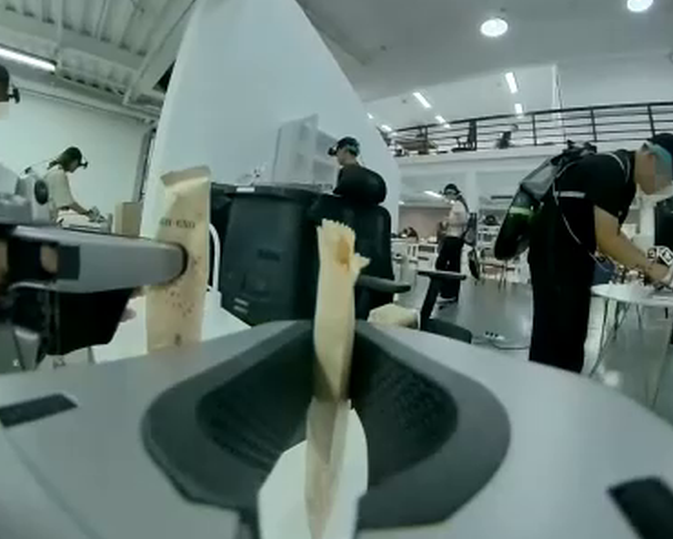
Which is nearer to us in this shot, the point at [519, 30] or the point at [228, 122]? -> The point at [519, 30] and the point at [228, 122] differ in depth, and the closer of them is the point at [228, 122].
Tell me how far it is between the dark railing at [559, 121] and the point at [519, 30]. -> The segment joining the dark railing at [559, 121] and the point at [519, 30] has a length of 2.14 m.
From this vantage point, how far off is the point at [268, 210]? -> Seen from the camera, the point at [268, 210] lies at a depth of 1.30 m.
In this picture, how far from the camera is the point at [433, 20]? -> The distance between the lens and the point at [433, 20] is 4.13 m.
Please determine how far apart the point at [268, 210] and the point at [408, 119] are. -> The straight-line distance between the point at [268, 210] and the point at [408, 119] is 7.58 m.
